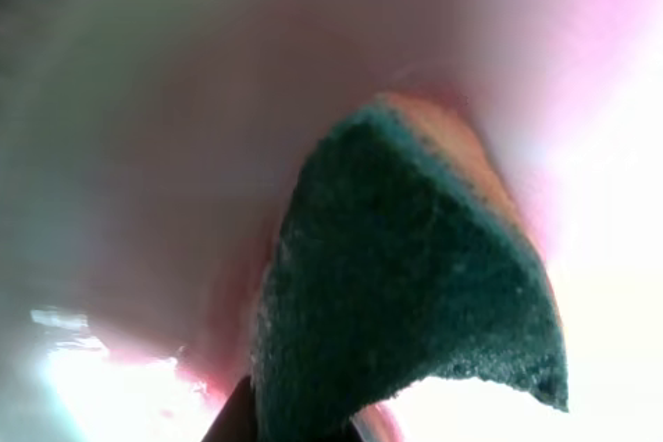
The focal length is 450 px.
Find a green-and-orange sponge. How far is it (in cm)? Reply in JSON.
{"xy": [405, 291], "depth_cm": 7.9}
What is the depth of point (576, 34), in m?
0.074
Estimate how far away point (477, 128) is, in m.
0.083
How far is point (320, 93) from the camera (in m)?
0.078
